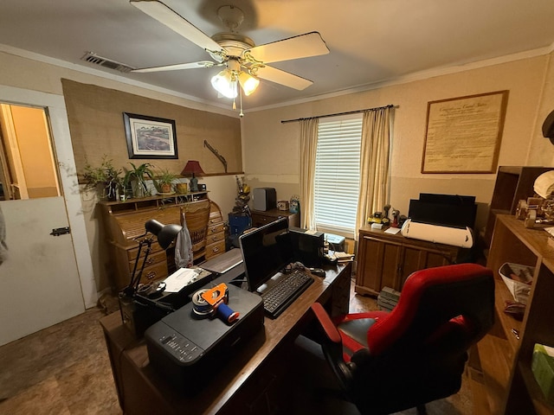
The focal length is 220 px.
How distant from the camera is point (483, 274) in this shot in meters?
0.81

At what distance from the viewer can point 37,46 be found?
1781 mm

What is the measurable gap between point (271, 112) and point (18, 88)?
281cm

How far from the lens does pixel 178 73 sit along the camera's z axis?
7.68ft

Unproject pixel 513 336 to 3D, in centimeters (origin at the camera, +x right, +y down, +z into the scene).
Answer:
(111, 61, 102)

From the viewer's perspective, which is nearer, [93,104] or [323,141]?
[93,104]

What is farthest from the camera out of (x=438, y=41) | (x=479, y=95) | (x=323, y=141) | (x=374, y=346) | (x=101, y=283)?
(x=323, y=141)

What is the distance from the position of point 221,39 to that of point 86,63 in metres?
1.74

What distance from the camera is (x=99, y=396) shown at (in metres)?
1.53

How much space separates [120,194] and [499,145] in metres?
3.96

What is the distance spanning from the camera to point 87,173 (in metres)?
2.30

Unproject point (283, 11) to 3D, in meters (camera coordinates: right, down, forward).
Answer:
(0.04, -1.23, 1.36)

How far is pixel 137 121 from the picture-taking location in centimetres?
265

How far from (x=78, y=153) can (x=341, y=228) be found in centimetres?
328

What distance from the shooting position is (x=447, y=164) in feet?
7.75

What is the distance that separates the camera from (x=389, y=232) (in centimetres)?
243

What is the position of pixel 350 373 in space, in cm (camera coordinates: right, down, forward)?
(35, 80, 105)

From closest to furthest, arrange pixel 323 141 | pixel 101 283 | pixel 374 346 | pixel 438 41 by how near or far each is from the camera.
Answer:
pixel 374 346, pixel 438 41, pixel 101 283, pixel 323 141

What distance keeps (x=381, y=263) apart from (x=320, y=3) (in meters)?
2.37

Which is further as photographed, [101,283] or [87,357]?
[101,283]

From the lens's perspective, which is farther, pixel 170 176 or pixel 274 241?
pixel 170 176

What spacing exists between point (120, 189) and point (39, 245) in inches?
33.6

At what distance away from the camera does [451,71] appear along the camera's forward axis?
7.25 ft
